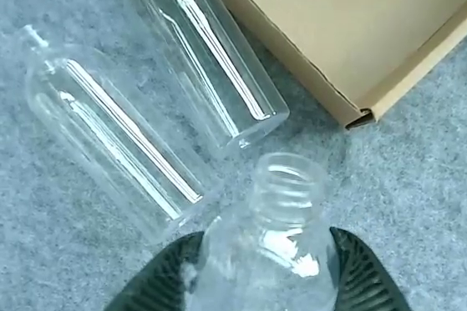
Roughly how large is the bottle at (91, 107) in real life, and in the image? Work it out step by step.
Real size ≈ 12.7 cm
Opposite edges: (21, 30), (191, 216)
Size in the image = √((191 - 21)² + (216 - 30)²) = 252 px
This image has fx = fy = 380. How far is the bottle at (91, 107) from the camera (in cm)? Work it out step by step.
Distance = focal length × real size / size in the image = 380 × 12.7 / 252 = 19.2 cm
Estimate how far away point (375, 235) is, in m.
0.199
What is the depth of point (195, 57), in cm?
17.6
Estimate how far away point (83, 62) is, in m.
0.191
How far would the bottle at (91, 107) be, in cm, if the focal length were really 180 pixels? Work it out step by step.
Distance = focal length × real size / size in the image = 180 × 12.7 / 252 = 9.1 cm
